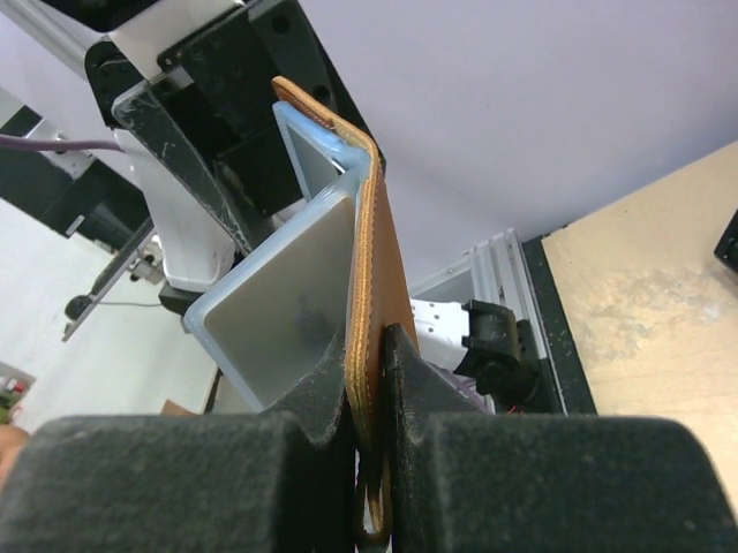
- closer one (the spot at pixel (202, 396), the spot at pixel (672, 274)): the spot at pixel (672, 274)
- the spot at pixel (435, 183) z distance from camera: 72.5 cm
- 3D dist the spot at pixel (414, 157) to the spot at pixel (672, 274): 38.3 cm
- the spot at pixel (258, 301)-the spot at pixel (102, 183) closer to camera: the spot at pixel (258, 301)
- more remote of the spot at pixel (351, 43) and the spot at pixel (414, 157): the spot at pixel (414, 157)
